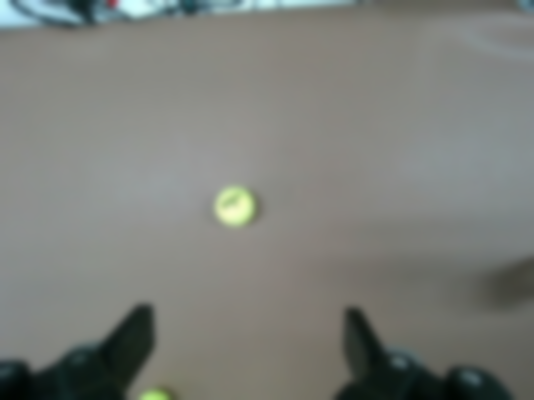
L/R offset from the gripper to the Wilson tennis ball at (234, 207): 51 mm left
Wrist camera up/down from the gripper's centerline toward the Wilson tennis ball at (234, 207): Up
